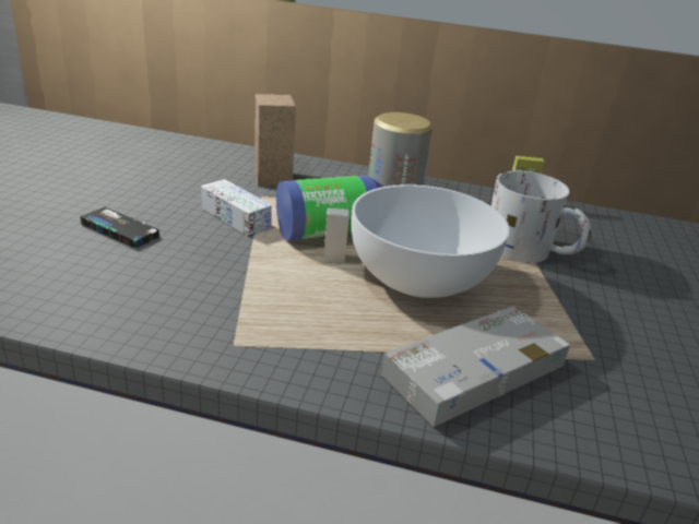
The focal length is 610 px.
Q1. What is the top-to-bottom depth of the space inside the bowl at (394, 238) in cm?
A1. 7.2

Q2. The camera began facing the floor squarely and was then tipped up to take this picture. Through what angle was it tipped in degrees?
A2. 60

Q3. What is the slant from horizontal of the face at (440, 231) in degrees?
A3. 56

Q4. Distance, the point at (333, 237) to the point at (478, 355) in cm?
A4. 21.4

